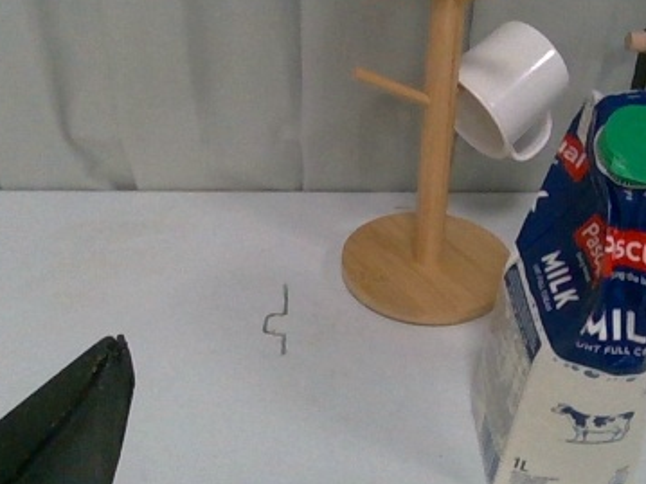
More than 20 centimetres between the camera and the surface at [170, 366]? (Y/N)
Y
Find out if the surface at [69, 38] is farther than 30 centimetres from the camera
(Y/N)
Y
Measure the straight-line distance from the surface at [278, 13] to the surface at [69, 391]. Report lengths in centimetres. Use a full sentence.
distance from the surface at [278, 13] to the surface at [69, 391] is roughly 45.2 centimetres
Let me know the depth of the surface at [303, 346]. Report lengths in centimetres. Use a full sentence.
From the look of it, the surface at [303, 346] is 46.8 centimetres from the camera.
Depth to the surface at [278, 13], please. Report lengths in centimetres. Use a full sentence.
Seen from the camera, the surface at [278, 13] lies at a depth of 50.2 centimetres.
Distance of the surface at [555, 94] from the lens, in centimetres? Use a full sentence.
The surface at [555, 94] lies at roughly 46.1 centimetres from the camera.
